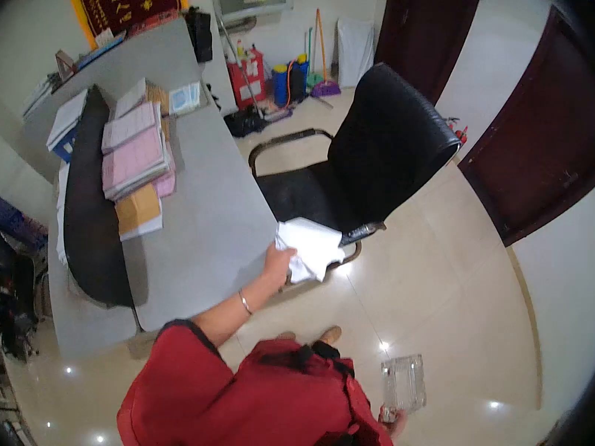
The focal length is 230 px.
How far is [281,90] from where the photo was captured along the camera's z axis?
5.758 feet

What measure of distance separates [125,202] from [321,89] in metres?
2.054

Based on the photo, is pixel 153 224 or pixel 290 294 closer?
pixel 153 224

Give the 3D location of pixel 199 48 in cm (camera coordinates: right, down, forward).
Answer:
(-60.9, -112.2, 104.4)

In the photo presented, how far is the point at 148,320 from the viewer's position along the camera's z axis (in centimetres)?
59.2

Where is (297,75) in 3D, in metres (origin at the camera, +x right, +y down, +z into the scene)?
(0.016, -1.309, 1.727)

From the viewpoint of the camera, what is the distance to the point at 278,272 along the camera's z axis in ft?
1.456

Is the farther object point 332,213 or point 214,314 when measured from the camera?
point 332,213

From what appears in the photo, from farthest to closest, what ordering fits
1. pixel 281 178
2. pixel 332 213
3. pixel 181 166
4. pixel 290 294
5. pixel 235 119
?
pixel 235 119
pixel 290 294
pixel 281 178
pixel 332 213
pixel 181 166

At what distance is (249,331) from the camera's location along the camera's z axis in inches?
51.08

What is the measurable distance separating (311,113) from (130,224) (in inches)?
72.16

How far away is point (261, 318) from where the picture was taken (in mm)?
1309

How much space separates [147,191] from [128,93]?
2.132 feet

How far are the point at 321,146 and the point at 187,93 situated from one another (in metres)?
1.275

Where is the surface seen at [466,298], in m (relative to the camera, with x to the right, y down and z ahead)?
(1.409, 0.627, 1.428)

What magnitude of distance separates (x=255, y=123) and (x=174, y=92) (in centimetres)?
92.1

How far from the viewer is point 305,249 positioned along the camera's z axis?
1.742ft

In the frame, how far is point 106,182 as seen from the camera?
64.9 centimetres

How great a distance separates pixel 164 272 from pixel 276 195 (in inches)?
26.65

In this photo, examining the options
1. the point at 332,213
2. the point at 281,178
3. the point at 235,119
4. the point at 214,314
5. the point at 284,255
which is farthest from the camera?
the point at 235,119

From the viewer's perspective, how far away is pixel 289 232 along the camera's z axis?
1.753 ft

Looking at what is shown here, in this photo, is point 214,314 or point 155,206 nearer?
point 214,314

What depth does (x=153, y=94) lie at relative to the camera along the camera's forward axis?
870 mm
